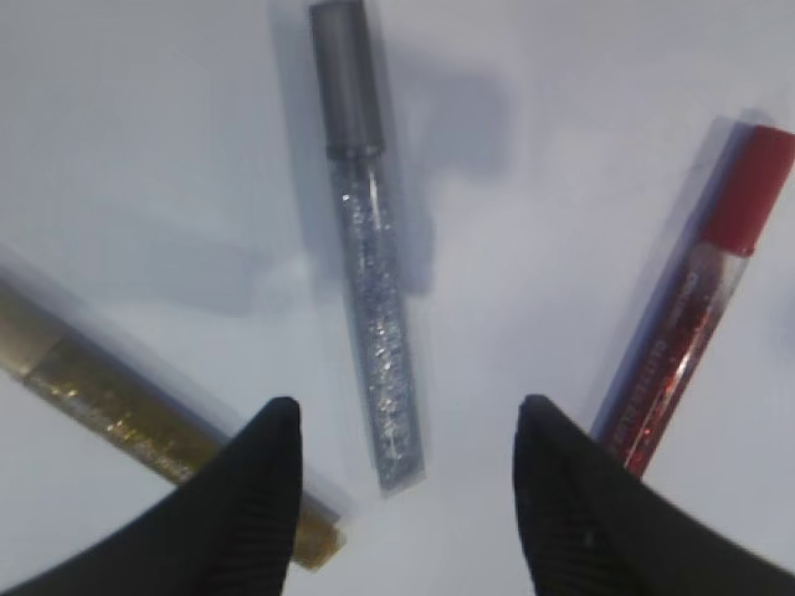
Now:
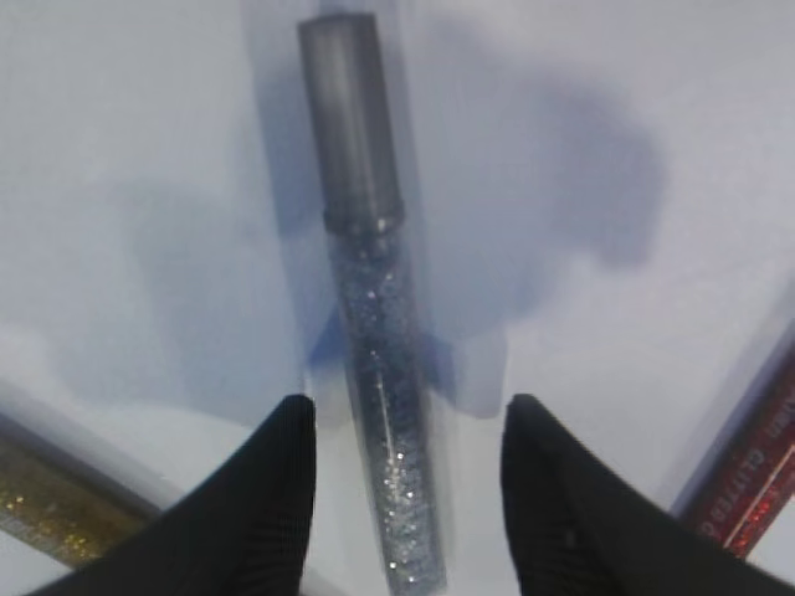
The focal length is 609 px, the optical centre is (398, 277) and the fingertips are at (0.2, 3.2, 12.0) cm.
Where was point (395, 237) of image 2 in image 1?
[378, 162]
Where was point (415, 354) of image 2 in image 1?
[395, 254]
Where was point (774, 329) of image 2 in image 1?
[668, 241]
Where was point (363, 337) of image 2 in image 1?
[355, 241]
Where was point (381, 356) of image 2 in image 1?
[370, 257]
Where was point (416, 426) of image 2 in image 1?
[398, 318]
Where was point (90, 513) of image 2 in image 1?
[136, 403]
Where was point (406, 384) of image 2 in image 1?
[388, 278]
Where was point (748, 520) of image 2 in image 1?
[659, 399]
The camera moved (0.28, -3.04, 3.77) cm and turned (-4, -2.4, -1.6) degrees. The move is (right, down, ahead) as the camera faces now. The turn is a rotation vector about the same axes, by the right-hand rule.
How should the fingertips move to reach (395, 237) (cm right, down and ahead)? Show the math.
Match in image 1: (378, 162)
Lens distortion: small
Without the rotation = (378, 162) rotated by (4, 2.4, 1.6) degrees = (407, 117)
Parallax in y = 117 - 237 = -120 px
Pixels from centre = 117 - 277 = -160 px
Depth = (focal length * move down - pixels from centre * move ahead) / parallax = (609 * (-3.04) - (-160) * 3.77) / (-120) = (-1851.36 - (-603.2)) / (-120) = -1248.16 / (-120) = 10.4 cm
Right of the camera = (x - centre x) * depth / focal length = (395 - 398) * 10.4 / 609 = -0.1 cm
Down from the camera = (y - centre y) * depth / focal length = (237 - 277) * 10.4 / 609 = -0.7 cm
From the fingertips = (right, down, depth) - fingertips = (-0.1, -0.7, 10.4) - (0.2, 3.2, 12.0) = (-0.3, -3.9, -1.6) cm
Between the fingers? no
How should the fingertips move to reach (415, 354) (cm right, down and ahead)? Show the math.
Match in image 1: (395, 254)
Lens distortion: small
Without the rotation = (395, 254) rotated by (4, 2.4, 1.6) degrees = (422, 211)
Parallax in y = 211 - 354 = -143 px
Pixels from centre = 211 - 277 = -66 px
Depth = (focal length * move down - pixels from centre * move ahead) / parallax = (609 * (-3.04) - (-66) * 3.77) / (-143) = (-1851.36 - (-248.82)) / (-143) = -1602.54 / (-143) = 11.2 cm
Right of the camera = (x - centre x) * depth / focal length = (415 - 398) * 11.2 / 609 = 0.3 cm
Down from the camera = (y - centre y) * depth / focal length = (354 - 277) * 11.2 / 609 = 1.4 cm
From the fingertips = (right, down, depth) - fingertips = (0.3, 1.4, 11.2) - (0.2, 3.2, 12.0) = (0.1, -1.8, -0.8) cm
Between the fingers? no
